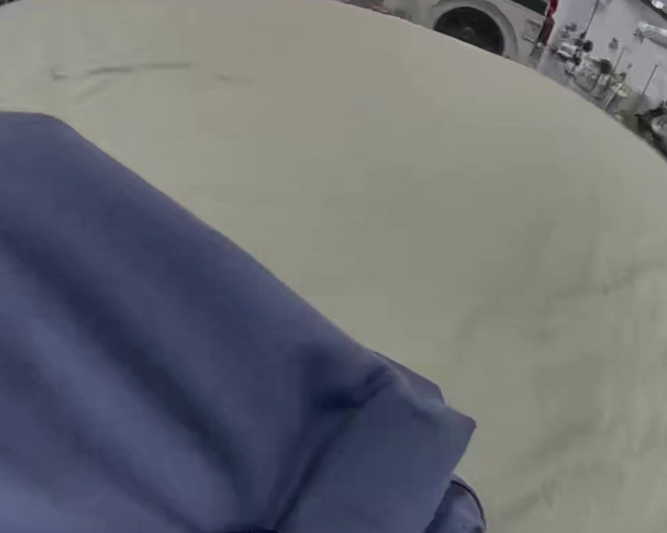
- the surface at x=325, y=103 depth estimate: 0.282 metres
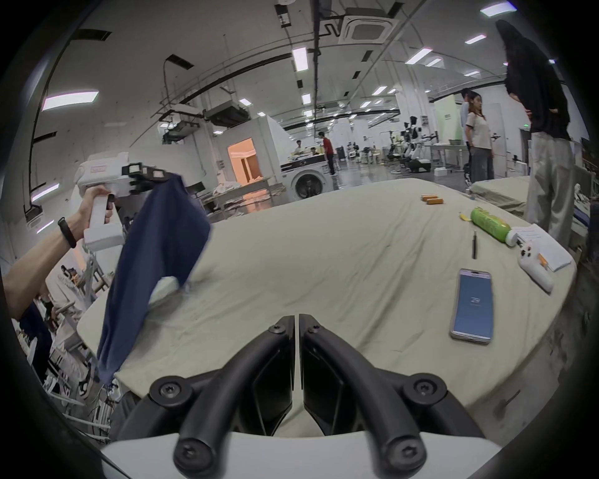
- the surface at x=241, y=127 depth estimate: 6.004 metres
